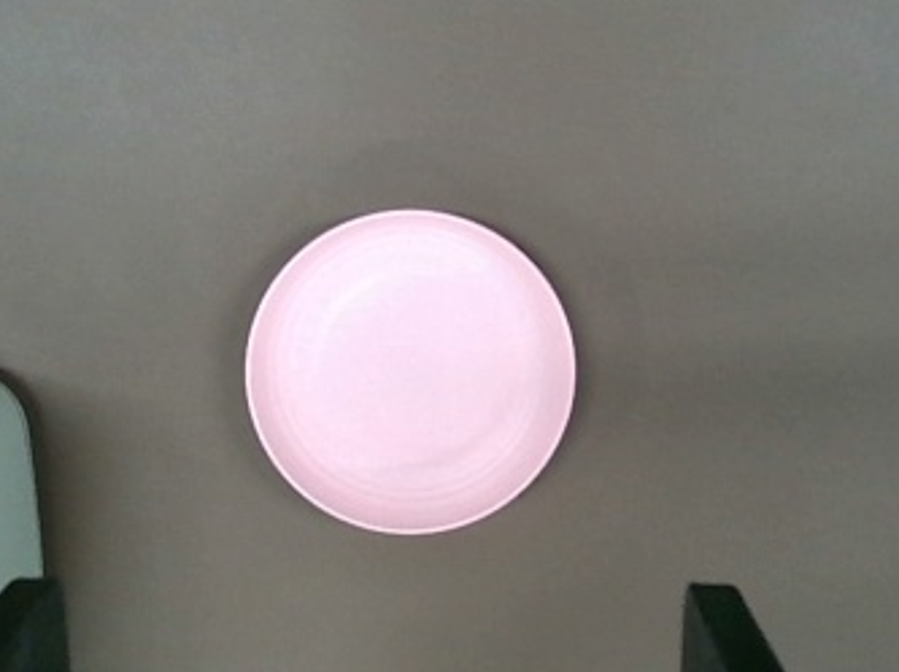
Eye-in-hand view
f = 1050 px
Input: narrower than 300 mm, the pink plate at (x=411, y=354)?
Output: yes
